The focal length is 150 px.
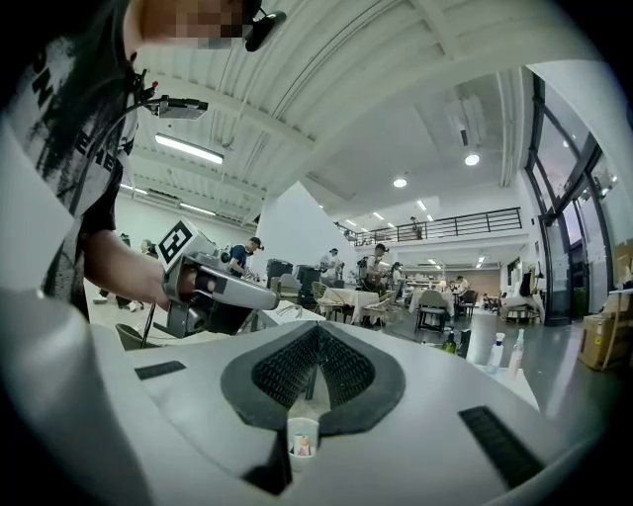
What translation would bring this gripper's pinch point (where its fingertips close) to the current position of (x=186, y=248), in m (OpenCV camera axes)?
(-0.155, -0.054, 0.044)

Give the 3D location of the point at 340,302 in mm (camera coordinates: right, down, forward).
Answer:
(321, 766, 2053)

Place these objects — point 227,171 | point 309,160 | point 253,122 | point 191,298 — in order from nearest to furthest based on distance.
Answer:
point 191,298, point 253,122, point 309,160, point 227,171

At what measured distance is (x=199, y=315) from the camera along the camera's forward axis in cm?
14.2

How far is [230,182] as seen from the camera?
9.515 feet

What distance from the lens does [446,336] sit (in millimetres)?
1870

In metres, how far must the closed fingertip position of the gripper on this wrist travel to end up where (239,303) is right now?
0.083

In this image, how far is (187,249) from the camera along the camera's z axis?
15.2 centimetres

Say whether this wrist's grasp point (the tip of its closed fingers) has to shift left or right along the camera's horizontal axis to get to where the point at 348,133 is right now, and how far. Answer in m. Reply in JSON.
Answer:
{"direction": "right", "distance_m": 0.348}

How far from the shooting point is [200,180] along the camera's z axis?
9.832ft

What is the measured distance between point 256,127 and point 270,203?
1.587 m

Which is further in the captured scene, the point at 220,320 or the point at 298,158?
the point at 298,158

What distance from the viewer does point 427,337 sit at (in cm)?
192.7

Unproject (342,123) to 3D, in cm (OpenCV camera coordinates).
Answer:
(26.7, -137.1, 134.3)

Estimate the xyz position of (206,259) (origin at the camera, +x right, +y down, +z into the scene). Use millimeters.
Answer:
(-144, 13, 167)

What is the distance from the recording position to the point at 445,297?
2058mm

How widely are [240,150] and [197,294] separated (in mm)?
2825

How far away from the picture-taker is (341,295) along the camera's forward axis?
215.8 cm

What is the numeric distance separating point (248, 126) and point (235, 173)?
135.3cm

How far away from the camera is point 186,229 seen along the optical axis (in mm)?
162

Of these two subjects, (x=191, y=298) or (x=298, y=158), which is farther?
(x=298, y=158)

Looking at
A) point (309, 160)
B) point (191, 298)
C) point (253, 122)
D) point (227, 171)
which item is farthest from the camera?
point (227, 171)

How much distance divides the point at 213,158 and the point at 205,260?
2.557 meters

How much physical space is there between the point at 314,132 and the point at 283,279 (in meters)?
2.464

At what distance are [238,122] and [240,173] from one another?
1.503 metres

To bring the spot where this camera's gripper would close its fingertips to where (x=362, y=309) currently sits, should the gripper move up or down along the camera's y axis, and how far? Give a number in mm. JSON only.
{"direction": "down", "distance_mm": 807}
